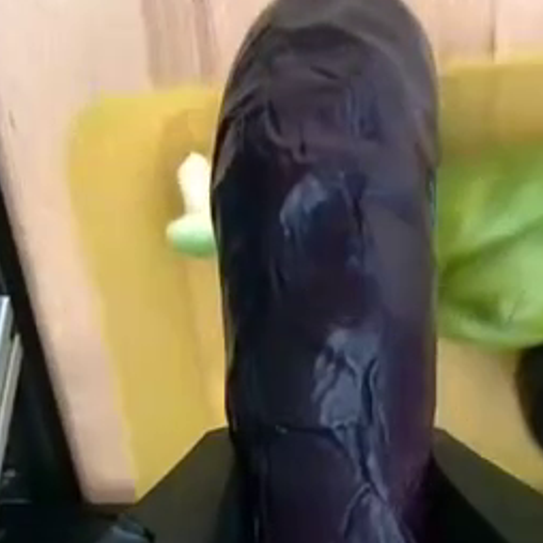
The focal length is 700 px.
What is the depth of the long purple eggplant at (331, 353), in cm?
9.1
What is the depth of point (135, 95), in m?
0.26
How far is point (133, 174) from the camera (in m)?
0.28
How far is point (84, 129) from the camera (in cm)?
27.3
